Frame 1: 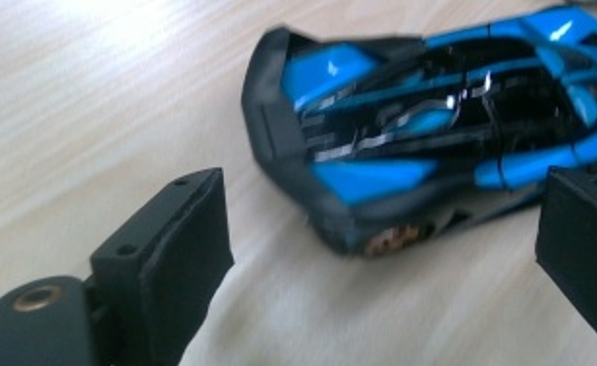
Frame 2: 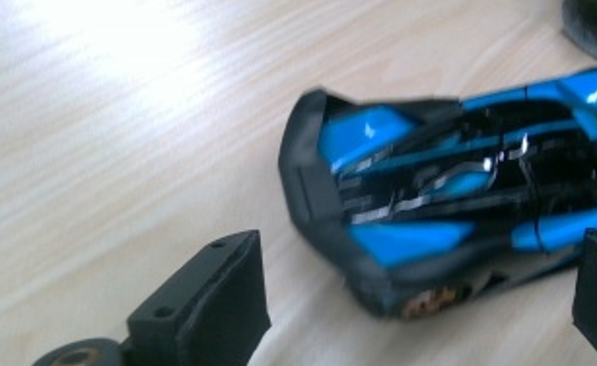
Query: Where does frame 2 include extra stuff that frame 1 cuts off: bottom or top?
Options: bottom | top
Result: top
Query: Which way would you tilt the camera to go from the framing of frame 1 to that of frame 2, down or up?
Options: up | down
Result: up
